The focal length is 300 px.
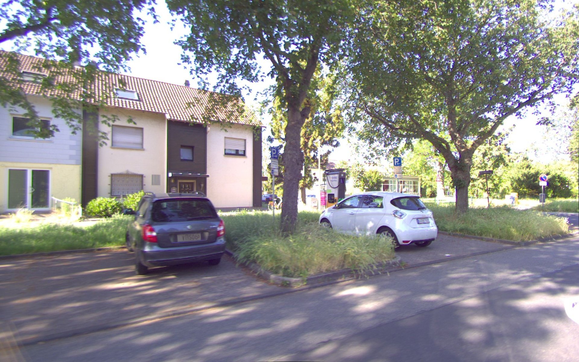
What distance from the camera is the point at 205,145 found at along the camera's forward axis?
21902mm

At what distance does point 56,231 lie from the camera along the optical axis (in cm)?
898

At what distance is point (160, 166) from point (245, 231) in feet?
49.3

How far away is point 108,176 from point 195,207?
631 inches

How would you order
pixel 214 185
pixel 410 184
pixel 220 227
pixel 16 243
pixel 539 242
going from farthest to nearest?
pixel 410 184 → pixel 214 185 → pixel 539 242 → pixel 16 243 → pixel 220 227

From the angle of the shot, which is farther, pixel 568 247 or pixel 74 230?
pixel 74 230

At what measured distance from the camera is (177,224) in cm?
532

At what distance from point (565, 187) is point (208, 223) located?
182ft

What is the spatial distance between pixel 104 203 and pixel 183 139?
6303 millimetres

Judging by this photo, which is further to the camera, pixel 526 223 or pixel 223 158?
pixel 223 158

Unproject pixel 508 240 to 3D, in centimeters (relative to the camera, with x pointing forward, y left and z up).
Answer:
(932, -681, -173)

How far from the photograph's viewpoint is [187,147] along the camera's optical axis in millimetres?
20878

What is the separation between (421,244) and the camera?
8.58 meters

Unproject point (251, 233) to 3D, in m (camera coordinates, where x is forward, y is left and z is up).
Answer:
(7.43, 0.99, -1.21)

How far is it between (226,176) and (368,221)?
52.8 ft

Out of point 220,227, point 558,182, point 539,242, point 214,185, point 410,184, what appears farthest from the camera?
point 410,184

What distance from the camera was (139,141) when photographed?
19529 mm

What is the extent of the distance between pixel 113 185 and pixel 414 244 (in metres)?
18.0

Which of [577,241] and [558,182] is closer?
[577,241]

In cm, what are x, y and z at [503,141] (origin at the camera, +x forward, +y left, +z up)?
(3109, -2222, 420)

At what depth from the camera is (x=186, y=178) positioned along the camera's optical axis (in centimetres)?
2044

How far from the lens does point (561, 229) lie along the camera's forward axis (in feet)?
36.7

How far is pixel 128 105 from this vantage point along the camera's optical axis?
60.9ft
